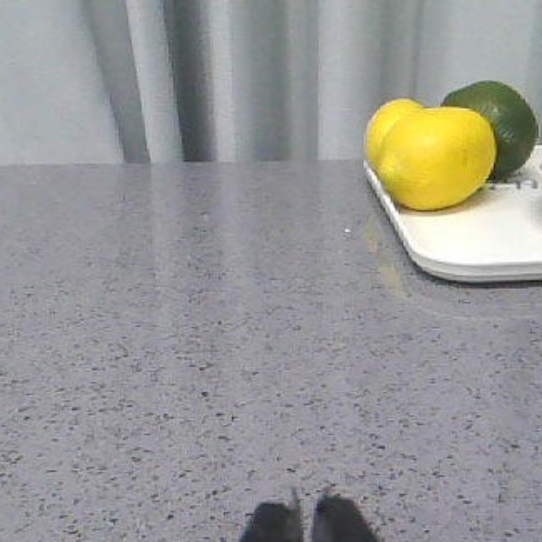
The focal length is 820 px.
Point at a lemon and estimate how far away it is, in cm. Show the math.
Location: (436, 157)
Opposite edges: (376, 158), (494, 158)
Size in the image = 494 − 376 = 118 px
Physical size ≈ 7.6 cm
Depth = focal length × physical size / size in the image = 820 × 7.6 / 118 = 52.8 cm
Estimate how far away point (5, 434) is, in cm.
29.2
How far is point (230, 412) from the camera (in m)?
0.30
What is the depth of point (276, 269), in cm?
44.3
